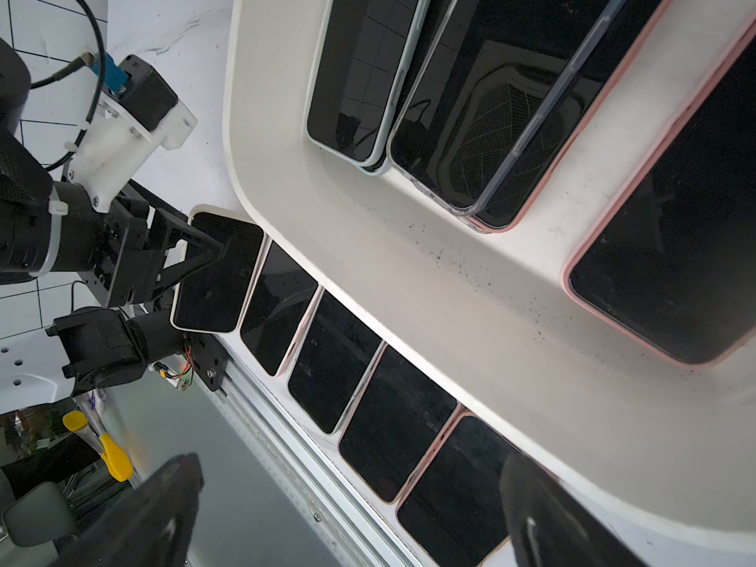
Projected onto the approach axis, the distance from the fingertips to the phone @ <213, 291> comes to thirty centimetres.
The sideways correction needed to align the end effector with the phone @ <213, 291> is seventeen centimetres to the left.
